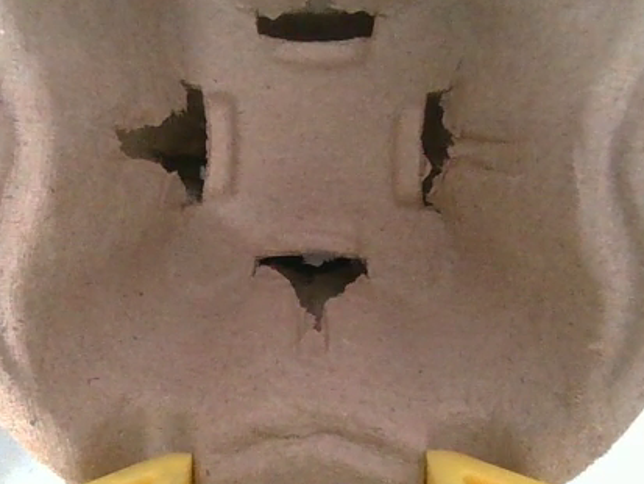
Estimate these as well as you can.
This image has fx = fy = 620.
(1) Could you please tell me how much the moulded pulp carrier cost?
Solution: Can't tell from the photo.
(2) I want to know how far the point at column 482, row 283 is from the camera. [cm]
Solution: 10.7
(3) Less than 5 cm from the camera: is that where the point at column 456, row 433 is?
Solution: no
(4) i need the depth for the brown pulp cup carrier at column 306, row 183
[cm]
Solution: 12.0
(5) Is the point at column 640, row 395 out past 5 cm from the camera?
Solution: yes
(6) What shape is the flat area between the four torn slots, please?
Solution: Roughly square.
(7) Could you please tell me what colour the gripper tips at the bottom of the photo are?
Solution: The gripper tips are yellow.
